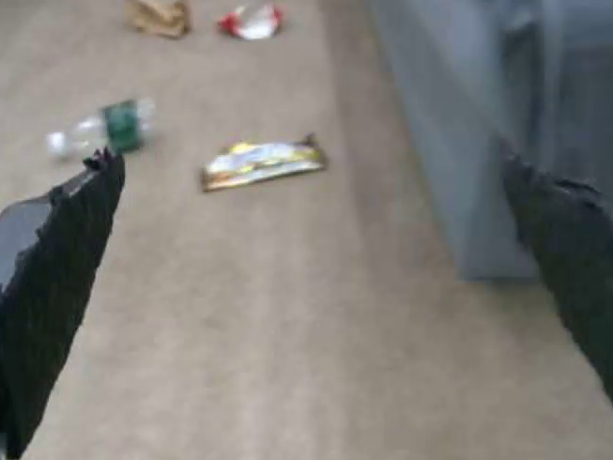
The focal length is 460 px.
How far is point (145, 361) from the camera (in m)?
0.530
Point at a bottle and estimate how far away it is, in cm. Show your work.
Position in the image: (122, 126)
Endpoints: (49, 150), (151, 118)
Size in pixels = √((151 − 49)² + (150 − 118)²) = 107 px
Physical size ≈ 17.4 cm
Depth = focal length × physical size ÷ size in pixels = 460 × 17.4 ÷ 107 = 74.8 cm
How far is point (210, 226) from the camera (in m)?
0.681
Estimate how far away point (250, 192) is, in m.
0.734
